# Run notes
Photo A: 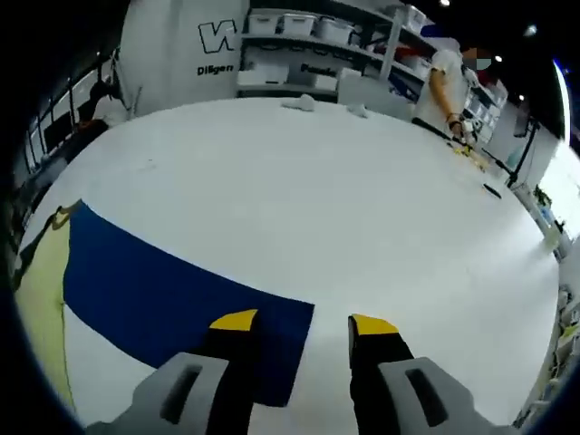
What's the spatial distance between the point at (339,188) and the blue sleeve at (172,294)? 0.235m
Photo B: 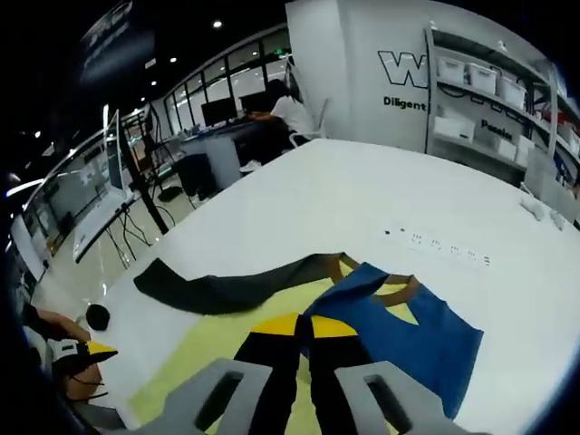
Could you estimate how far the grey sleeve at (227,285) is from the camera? 0.252m
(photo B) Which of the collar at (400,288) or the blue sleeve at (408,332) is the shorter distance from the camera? The blue sleeve
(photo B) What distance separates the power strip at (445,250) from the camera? 0.278m
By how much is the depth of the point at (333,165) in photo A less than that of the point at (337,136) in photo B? 1.905m
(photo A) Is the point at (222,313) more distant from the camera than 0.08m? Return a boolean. True
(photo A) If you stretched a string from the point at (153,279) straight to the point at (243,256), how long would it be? 0.092m
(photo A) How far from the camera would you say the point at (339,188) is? 0.258m
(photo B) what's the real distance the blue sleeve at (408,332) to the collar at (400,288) 0.068m
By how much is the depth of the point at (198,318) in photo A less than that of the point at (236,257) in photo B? 0.211m
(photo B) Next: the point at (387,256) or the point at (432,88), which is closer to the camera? The point at (387,256)
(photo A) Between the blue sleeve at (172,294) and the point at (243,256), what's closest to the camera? The blue sleeve at (172,294)
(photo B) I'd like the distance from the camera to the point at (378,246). 0.314m
